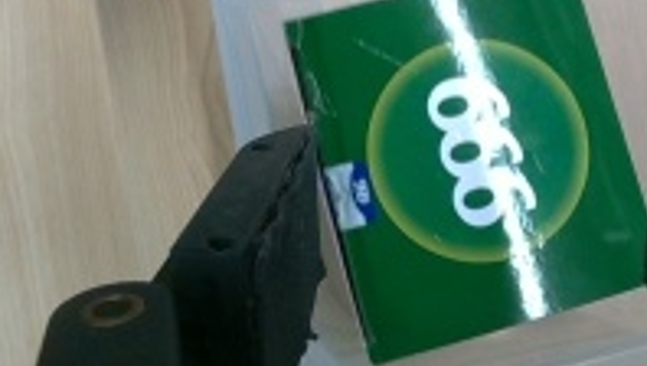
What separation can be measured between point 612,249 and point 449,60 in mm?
61

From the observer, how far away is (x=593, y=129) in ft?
0.55

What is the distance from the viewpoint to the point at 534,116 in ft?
0.55

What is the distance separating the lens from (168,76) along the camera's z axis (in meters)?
0.25

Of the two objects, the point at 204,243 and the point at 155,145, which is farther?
the point at 155,145

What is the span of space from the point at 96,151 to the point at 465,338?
0.15 meters

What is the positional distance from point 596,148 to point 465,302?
4.9 centimetres

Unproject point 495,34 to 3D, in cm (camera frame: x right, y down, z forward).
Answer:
(4.2, -3.7, 17.0)

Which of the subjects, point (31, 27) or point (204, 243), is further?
point (31, 27)

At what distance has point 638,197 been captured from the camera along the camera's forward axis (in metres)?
0.17

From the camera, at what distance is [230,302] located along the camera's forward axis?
2.91 inches

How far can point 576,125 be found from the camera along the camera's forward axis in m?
0.17

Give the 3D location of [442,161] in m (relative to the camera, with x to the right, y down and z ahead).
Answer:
(0.029, -0.005, 0.168)

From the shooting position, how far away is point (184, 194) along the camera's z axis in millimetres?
250

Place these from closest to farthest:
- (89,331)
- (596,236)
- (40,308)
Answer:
(89,331) → (596,236) → (40,308)

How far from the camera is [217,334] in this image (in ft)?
0.25

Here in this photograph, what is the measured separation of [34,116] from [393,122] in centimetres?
14.2

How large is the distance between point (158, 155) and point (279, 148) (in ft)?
0.53

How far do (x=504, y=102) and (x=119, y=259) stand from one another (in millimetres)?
144

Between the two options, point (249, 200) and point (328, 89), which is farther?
point (328, 89)

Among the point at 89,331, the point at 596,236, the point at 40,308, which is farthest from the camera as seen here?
the point at 40,308

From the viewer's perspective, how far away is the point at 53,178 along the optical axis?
0.25 m

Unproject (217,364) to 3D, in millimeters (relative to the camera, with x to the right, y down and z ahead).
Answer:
(-10, 18, 76)
